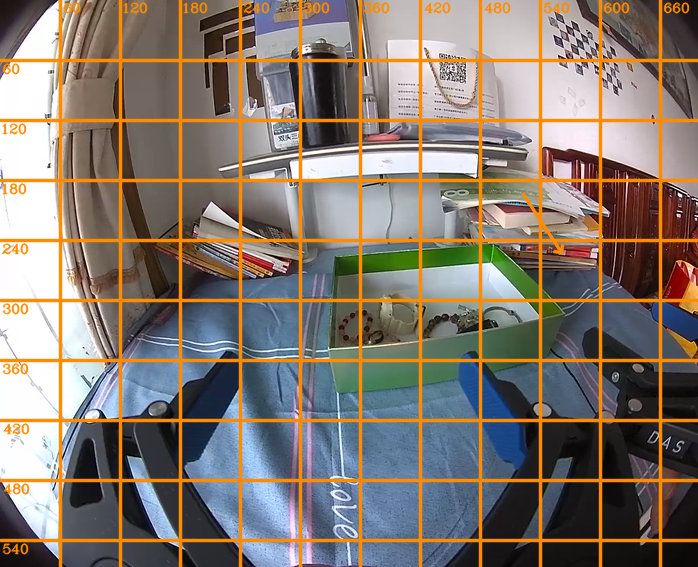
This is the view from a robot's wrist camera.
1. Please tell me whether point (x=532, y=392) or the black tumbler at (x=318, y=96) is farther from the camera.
The farther one is the black tumbler at (x=318, y=96).
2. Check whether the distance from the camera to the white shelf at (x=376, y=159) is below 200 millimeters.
No.
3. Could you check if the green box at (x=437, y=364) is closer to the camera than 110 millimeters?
No.
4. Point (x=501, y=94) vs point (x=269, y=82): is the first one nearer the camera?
No.
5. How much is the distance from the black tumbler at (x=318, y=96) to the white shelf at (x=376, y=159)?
Straight line: 123 millimeters.
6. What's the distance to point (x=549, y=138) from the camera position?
523 millimeters or so.
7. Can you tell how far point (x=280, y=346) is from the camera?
Somewhere near 356 millimeters.
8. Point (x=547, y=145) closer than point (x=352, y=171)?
No.
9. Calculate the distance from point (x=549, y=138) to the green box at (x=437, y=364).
It's about 732 millimeters.
